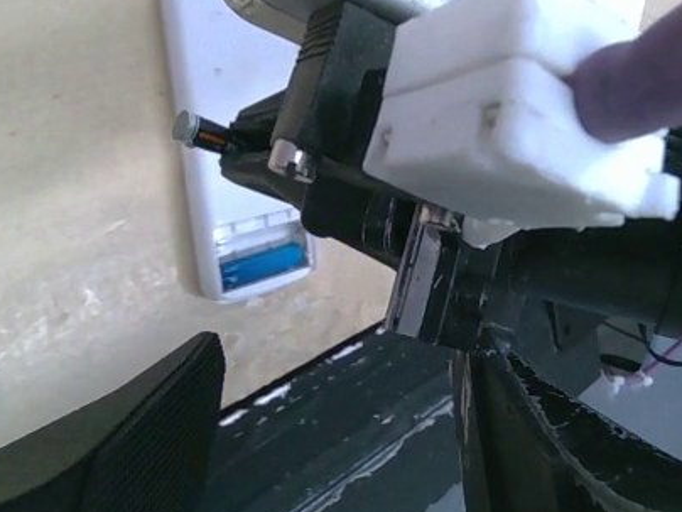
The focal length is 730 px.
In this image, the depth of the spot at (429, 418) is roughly forty centimetres.
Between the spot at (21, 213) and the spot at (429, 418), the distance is twenty-four centimetres.
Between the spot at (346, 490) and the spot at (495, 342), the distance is twenty-six centimetres.
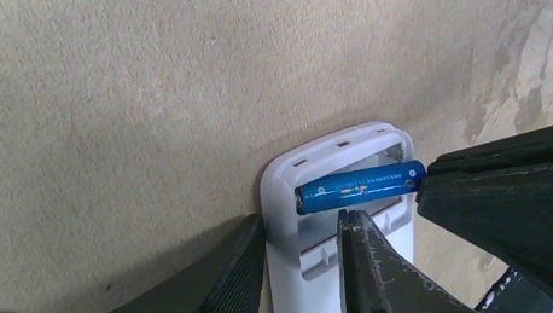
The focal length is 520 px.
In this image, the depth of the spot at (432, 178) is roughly fifteen centimetres.
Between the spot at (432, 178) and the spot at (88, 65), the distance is ten centimetres.
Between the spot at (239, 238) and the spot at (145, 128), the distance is three centimetres.
